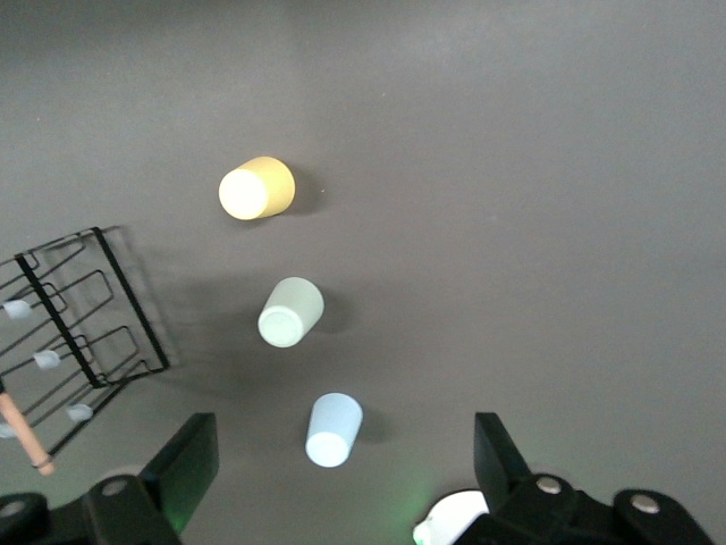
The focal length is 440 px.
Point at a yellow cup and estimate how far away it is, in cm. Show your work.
Position in the image: (258, 190)
Edge pixels: (247, 162), (265, 216)
Size in the image = √((265 − 247)² + (216 − 162)²) = 57 px
Physical size ≈ 6.6 cm
Depth = focal length × physical size / size in the image = 440 × 6.6 / 57 = 50.9 cm
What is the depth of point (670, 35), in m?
0.478
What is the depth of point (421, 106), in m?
0.523
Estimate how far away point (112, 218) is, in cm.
60.4
